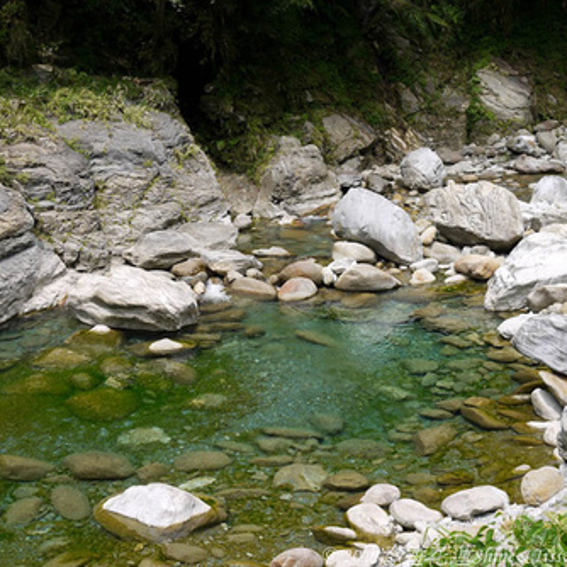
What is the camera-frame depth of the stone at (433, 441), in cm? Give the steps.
Opposite edges: (415, 445), (457, 431)
True span across the view ≈ 28.5 cm
Apparent span = √((457 − 415)² + (445 − 431)²) = 44 px
Focal length ≈ 680 px
Depth = focal length × true span / apparent span = 680 × 28.5 / 44 = 440.5 cm
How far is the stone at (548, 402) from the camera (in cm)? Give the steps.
Opposite edges: (532, 390), (557, 420)
True span across the view ≈ 25.7 cm
Apparent span = √((557 − 532)² + (420 − 390)²) = 39 px
Depth = focal length × true span / apparent span = 680 × 25.7 / 39 = 448.1 cm
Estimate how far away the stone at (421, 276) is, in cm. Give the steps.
Opposite edges: (409, 281), (436, 277)
True span across the view ≈ 30.8 cm
Apparent span = √((436 − 409)² + (281 − 277)²) = 27 px
Depth = focal length × true span / apparent span = 680 × 30.8 / 27 = 775.7 cm
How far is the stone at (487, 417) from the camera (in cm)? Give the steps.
Opposite edges: (461, 407), (506, 429)
True span across the view ≈ 33.8 cm
Apparent span = √((506 − 461)² + (429 − 407)²) = 50 px
Depth = focal length × true span / apparent span = 680 × 33.8 / 50 = 459.7 cm
